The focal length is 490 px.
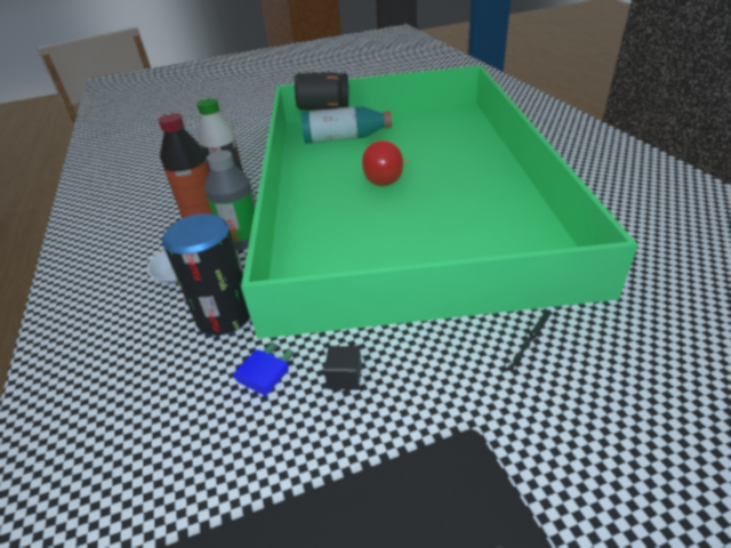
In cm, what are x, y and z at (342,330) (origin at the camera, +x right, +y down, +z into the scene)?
(-2.6, 6.2, 53.6)

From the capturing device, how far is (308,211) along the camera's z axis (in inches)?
28.48

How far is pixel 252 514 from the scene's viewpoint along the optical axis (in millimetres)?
375

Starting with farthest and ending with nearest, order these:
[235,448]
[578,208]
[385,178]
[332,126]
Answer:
[332,126]
[385,178]
[578,208]
[235,448]

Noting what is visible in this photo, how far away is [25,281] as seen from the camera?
7.282ft

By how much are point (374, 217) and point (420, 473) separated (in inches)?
15.41

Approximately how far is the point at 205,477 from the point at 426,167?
572 mm

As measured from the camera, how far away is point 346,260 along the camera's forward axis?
2.054 ft

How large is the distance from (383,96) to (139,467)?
790 mm

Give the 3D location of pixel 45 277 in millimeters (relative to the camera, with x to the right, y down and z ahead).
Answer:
(-423, 5, 648)

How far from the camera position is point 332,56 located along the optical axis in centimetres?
133.5

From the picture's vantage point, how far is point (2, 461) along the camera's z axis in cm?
44.0

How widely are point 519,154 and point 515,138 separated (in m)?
0.029

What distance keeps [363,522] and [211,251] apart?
27.5 centimetres

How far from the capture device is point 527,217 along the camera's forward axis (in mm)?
672

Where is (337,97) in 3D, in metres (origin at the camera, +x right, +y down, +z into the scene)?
(-0.049, -0.310, 0.864)

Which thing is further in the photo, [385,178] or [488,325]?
[385,178]

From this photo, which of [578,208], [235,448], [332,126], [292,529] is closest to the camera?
[292,529]

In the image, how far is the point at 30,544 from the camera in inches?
15.04

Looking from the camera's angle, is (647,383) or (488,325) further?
(488,325)

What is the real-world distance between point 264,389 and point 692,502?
1.185 feet

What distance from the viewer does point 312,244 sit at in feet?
2.160
